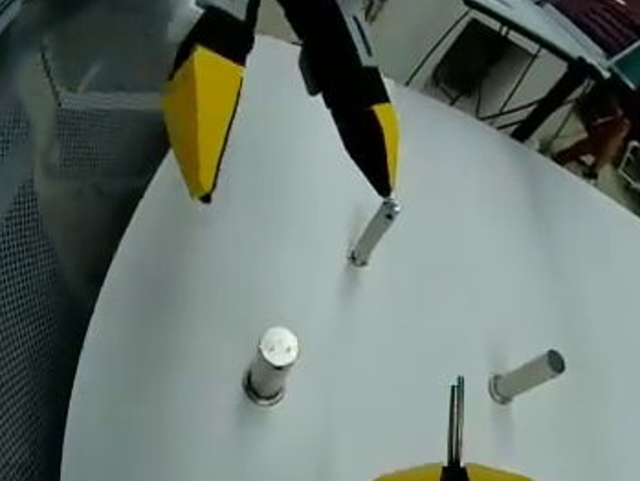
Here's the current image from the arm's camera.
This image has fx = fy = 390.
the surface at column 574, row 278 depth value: 39.0 centimetres
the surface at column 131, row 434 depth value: 18.4 centimetres
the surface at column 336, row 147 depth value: 38.2 centimetres
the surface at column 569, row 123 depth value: 205.0 centimetres
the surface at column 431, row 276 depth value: 31.9 centimetres
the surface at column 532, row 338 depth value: 31.1 centimetres
